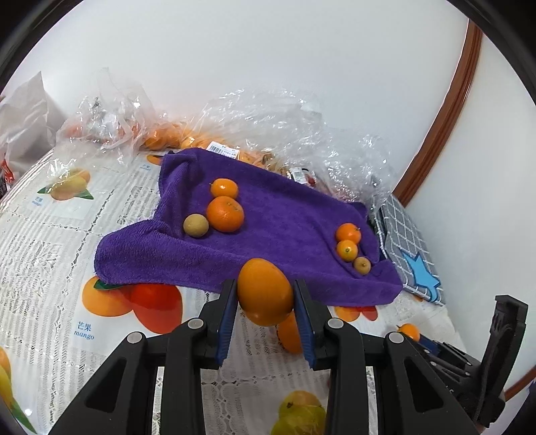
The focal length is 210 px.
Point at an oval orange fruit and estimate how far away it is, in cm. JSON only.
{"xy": [347, 250], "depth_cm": 27.4}
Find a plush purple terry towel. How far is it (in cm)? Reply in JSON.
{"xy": [291, 222], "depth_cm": 30.6}
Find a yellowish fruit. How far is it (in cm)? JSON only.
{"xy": [196, 224], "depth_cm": 19.2}
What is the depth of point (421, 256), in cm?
42.2
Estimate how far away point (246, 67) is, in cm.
33.6
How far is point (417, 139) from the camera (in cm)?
53.2
